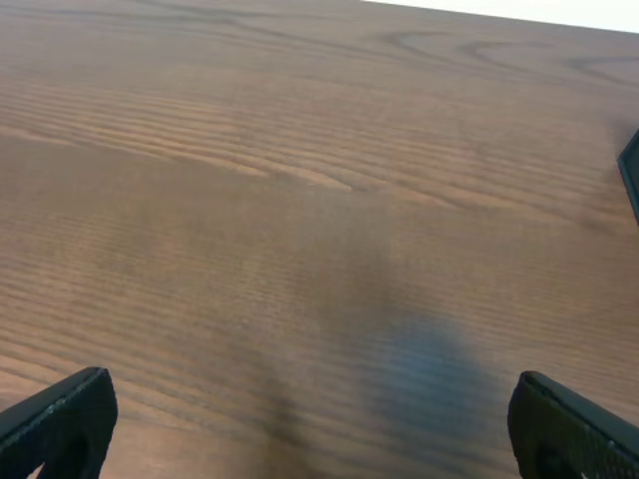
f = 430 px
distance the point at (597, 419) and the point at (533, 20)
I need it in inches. 23.1 in.
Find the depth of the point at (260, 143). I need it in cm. 34.7 cm.
